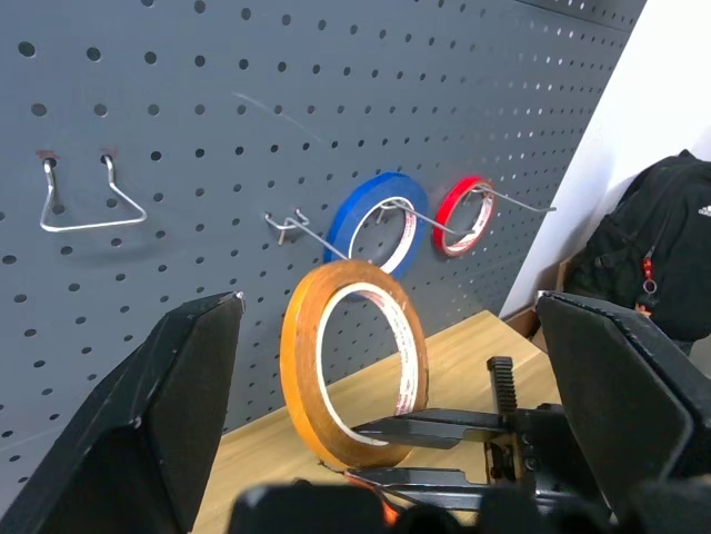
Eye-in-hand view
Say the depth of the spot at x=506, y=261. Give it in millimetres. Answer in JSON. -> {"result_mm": 592}
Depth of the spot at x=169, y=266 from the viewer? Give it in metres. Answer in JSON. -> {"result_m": 0.267}
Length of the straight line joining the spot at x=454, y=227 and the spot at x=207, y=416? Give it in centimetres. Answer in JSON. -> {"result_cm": 40.2}
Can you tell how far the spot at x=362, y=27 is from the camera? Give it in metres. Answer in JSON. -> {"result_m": 0.263}
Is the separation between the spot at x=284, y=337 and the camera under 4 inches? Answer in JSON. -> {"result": false}
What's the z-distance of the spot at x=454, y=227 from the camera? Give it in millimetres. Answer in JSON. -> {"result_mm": 454}
